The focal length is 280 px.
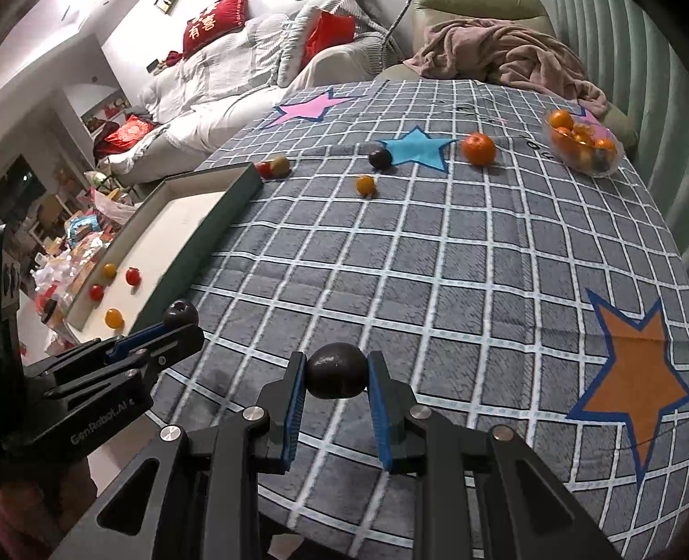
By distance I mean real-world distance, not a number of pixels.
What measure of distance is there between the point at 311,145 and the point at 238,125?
1058 millimetres

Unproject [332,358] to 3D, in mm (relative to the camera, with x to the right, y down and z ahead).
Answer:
(-5, 32, 111)

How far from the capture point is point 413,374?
0.518 ft

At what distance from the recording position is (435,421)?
0.069 m

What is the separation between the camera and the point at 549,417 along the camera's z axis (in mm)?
116

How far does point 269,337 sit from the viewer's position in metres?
0.197

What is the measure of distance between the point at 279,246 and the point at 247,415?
7.80 inches

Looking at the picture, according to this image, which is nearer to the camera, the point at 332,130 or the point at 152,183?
the point at 332,130

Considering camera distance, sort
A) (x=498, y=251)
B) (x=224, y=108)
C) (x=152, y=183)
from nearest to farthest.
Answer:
(x=498, y=251) < (x=224, y=108) < (x=152, y=183)

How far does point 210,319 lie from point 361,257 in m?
0.139

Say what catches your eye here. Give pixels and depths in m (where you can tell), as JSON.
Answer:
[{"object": "kiwi", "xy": [280, 166], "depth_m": 0.325}, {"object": "clear bowl", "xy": [584, 147]}, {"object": "small orange fruit", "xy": [365, 184], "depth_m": 0.261}, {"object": "mandarin", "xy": [478, 148], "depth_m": 0.249}]

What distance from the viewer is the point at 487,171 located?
25.8cm

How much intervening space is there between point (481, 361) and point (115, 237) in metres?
0.474

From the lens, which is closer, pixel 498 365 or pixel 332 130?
pixel 498 365

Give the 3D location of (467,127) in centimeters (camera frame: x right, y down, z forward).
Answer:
(17.6, -21.8, 32.5)

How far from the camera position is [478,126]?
0.323 m

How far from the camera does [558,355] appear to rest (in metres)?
0.137

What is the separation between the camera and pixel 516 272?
0.181 m
